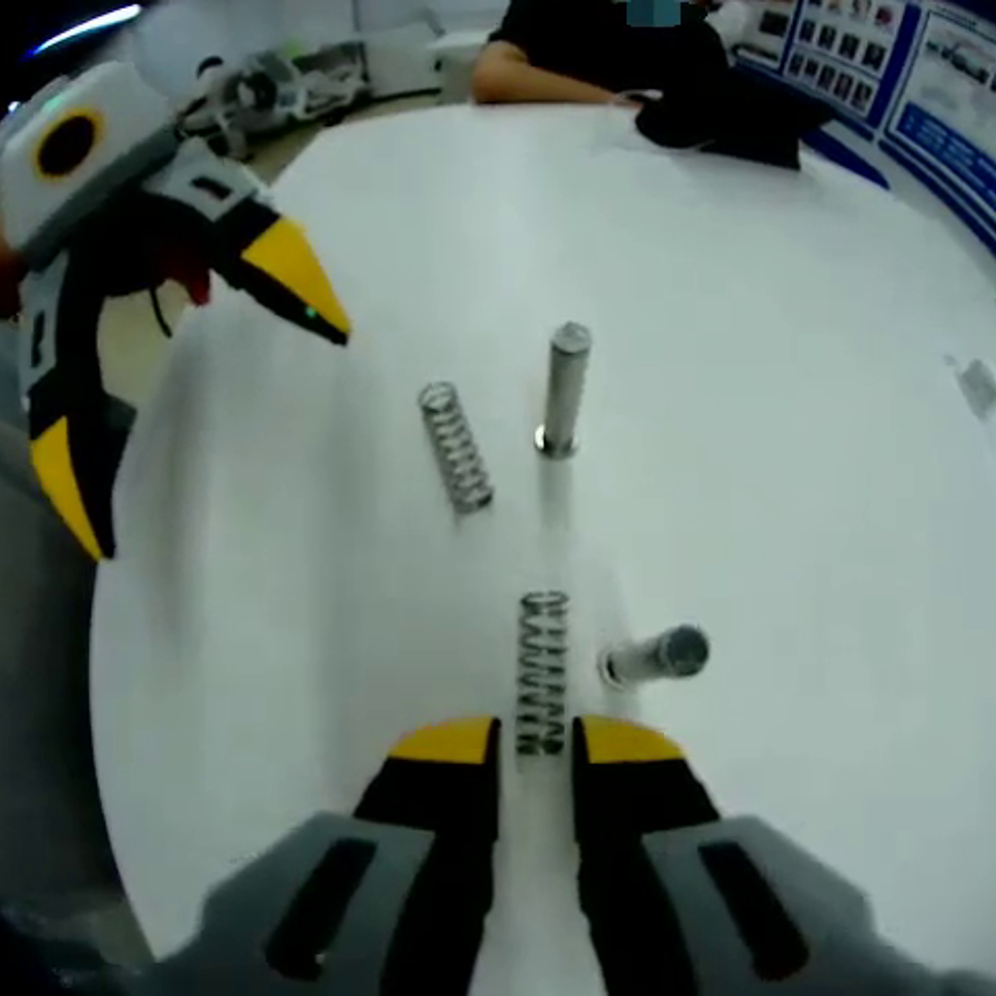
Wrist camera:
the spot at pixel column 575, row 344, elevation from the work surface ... 5.7 cm
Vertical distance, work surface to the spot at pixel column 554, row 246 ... 0.0 cm
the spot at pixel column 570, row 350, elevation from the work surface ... 5.7 cm
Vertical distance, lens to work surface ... 14.4 cm
